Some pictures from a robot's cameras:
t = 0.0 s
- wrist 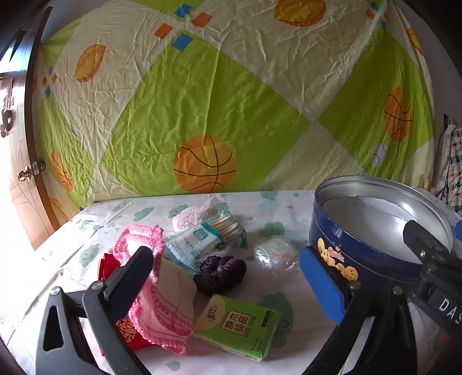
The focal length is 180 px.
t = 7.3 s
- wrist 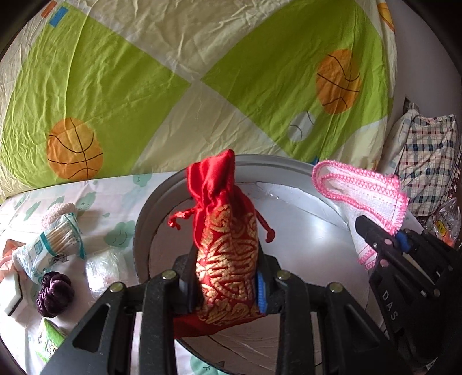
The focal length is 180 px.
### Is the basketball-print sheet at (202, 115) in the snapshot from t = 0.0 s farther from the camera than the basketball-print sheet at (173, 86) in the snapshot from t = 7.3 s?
yes

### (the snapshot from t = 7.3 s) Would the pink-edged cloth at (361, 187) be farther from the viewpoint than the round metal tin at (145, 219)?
no

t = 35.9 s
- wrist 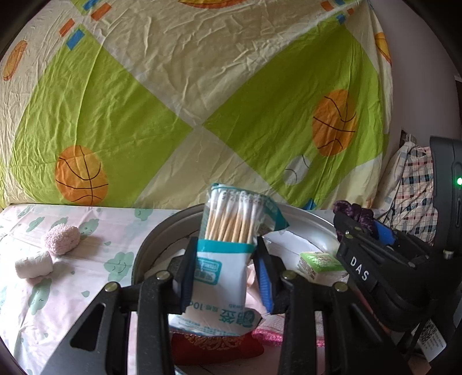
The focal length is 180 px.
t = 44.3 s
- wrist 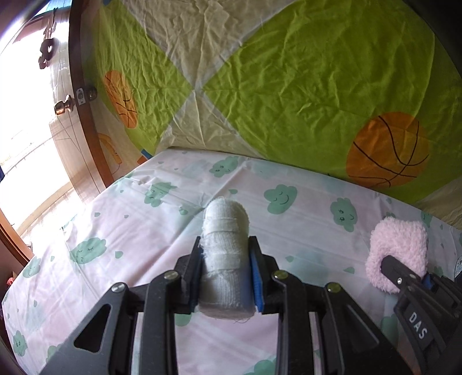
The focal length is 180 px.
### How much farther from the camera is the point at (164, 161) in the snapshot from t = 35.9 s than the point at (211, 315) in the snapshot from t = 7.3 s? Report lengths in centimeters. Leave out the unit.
23.4

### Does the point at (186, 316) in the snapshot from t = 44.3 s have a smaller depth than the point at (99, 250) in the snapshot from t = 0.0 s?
yes

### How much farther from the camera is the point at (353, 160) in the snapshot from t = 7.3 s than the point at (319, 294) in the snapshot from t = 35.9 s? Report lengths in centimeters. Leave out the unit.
31.7

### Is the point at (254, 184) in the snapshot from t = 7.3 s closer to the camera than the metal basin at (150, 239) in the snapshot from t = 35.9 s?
no

